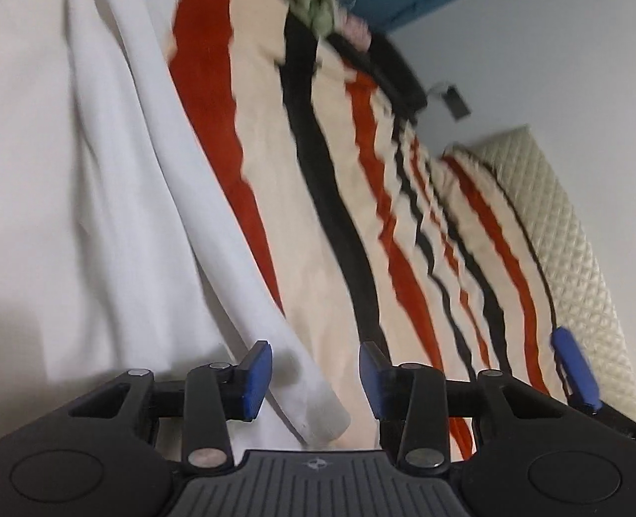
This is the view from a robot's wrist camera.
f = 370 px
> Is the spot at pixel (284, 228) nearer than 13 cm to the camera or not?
no
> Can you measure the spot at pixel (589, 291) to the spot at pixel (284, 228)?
That's roughly 130.5 cm.
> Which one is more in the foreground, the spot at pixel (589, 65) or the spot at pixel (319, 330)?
The spot at pixel (319, 330) is nearer the lens.
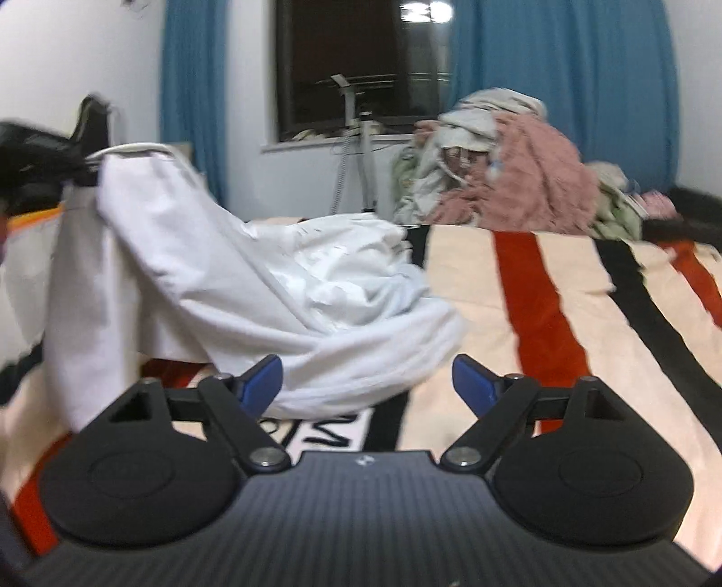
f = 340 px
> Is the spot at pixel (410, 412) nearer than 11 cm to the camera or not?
no
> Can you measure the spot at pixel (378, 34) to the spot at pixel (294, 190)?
That's roughly 102.3 cm.
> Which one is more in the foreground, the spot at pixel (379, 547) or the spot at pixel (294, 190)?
The spot at pixel (379, 547) is nearer the lens.
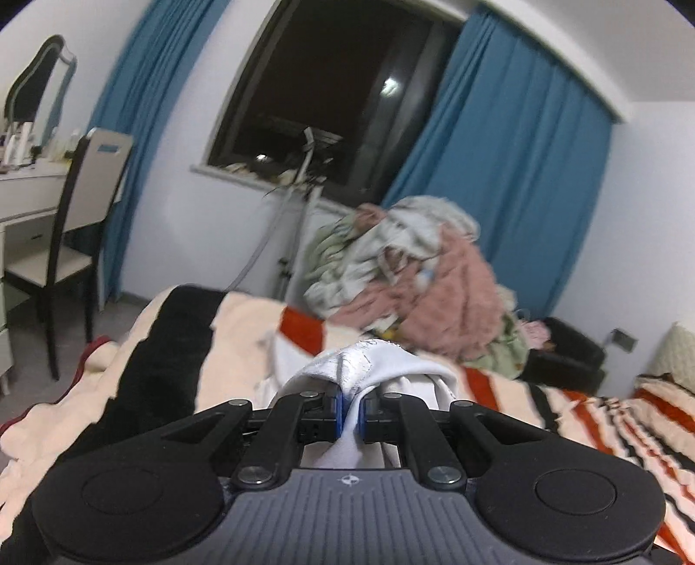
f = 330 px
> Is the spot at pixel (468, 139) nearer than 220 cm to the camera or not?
yes
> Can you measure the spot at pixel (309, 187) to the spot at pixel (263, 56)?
That's roughly 91.2 cm.
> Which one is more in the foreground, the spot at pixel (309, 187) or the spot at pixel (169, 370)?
The spot at pixel (169, 370) is nearer the lens.
